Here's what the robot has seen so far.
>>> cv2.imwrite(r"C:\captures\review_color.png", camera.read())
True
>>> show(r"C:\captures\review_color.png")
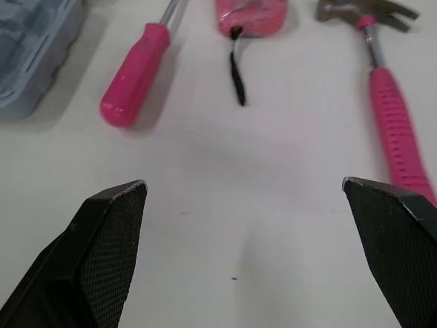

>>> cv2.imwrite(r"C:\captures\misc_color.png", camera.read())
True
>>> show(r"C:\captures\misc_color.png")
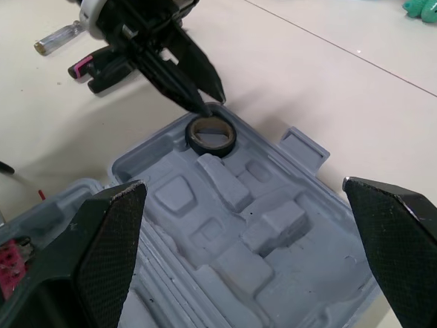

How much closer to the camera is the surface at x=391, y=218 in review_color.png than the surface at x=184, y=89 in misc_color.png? 152 mm
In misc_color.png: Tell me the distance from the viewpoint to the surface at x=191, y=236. about 213 mm
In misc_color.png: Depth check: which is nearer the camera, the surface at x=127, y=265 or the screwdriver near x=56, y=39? the surface at x=127, y=265
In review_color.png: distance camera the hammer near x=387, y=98 about 180 mm
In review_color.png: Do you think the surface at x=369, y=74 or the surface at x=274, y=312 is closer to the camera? the surface at x=274, y=312
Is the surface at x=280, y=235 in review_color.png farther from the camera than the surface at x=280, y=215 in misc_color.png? no
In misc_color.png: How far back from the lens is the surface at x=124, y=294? about 78 mm
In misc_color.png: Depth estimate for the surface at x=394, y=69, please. about 324 mm
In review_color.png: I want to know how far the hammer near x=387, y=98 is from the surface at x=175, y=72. about 143 mm
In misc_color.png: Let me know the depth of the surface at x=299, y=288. about 189 mm
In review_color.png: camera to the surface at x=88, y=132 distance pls about 191 mm
